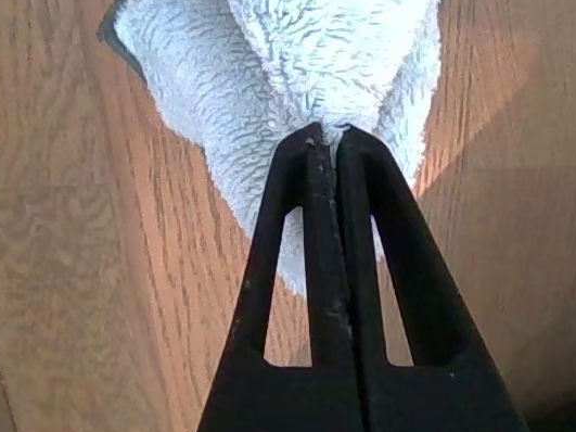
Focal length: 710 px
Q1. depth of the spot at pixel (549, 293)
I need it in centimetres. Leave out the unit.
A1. 52.9

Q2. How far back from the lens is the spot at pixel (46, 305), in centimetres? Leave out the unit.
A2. 54.1

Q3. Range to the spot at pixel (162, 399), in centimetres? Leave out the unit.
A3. 58.5

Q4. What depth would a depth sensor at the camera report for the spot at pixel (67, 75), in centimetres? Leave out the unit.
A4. 45.3

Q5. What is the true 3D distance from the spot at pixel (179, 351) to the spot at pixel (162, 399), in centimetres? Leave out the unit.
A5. 5.3

